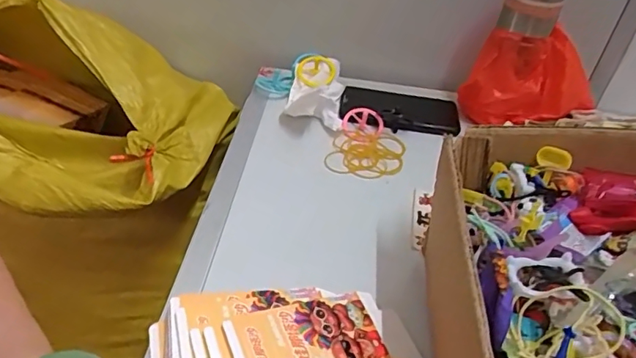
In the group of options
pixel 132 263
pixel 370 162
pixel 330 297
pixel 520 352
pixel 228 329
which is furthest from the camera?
pixel 132 263

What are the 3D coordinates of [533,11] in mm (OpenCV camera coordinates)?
(243, -189, 580)

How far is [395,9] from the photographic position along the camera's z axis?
79.5 cm

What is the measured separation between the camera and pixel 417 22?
2.607 feet

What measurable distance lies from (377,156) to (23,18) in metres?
0.640

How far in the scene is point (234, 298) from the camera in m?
0.408

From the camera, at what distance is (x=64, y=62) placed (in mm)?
831

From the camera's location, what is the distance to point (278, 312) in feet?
1.287

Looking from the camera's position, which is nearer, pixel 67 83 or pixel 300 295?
pixel 300 295

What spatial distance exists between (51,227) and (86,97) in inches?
8.29

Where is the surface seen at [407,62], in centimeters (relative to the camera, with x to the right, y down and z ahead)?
(16.6, -21.6, 95.6)

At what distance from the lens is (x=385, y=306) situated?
441 mm

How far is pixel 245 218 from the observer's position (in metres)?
0.674

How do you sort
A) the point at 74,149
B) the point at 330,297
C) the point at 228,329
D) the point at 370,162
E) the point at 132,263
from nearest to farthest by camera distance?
1. the point at 228,329
2. the point at 330,297
3. the point at 370,162
4. the point at 74,149
5. the point at 132,263

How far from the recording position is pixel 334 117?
638 millimetres

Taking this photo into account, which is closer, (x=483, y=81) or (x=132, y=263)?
(x=483, y=81)

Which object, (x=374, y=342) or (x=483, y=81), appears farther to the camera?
(x=483, y=81)

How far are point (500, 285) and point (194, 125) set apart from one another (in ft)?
1.573

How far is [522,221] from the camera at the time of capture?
36.2cm

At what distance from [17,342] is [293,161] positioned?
0.385 m

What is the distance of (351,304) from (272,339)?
7.8 cm

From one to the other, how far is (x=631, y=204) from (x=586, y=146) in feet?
0.217

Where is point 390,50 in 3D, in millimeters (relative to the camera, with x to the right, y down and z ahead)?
(135, -238, 957)
